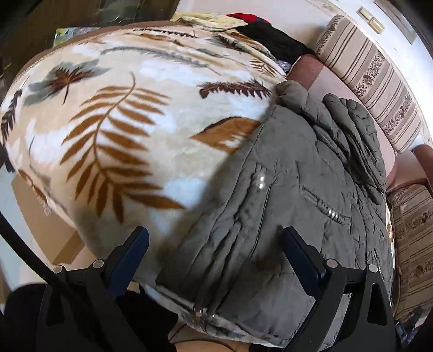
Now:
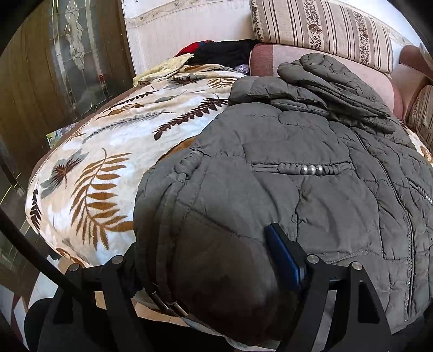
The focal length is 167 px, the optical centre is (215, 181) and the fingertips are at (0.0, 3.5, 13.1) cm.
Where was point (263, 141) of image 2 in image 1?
[311, 170]
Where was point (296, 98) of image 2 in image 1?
[334, 137]
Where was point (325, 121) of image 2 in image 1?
[343, 168]
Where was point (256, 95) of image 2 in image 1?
[307, 113]
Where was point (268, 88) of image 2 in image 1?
[319, 114]
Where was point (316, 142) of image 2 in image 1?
[337, 189]
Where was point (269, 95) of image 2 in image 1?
[317, 120]
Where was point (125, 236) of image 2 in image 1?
[155, 215]
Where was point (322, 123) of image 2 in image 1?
[341, 170]
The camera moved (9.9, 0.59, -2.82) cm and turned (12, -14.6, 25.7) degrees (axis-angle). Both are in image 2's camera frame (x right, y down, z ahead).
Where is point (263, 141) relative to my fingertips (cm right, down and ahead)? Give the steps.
Match in image 1: (311, 170)
Lens distortion: too large to triangulate
Estimated depth ≈ 18.9 cm
Right of the camera ≈ 5.7 cm
Down from the camera ≈ -4.8 cm
Offset = (right, down, depth) − fingertips = (5.7, -4.8, 18.9) − (0.0, 3.5, 13.1) = (5.7, -8.3, 5.8) cm
Between the fingers? no
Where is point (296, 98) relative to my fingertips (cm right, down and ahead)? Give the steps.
Match in image 1: (334, 137)
Lens distortion: too large to triangulate
Estimated depth ≈ 25.2 cm
Right of the camera ≈ 14.8 cm
Down from the camera ≈ -15.3 cm
Offset = (right, down, depth) − fingertips = (14.8, -15.3, 25.2) − (0.0, 3.5, 13.1) = (14.8, -18.8, 12.1) cm
Between the fingers? no
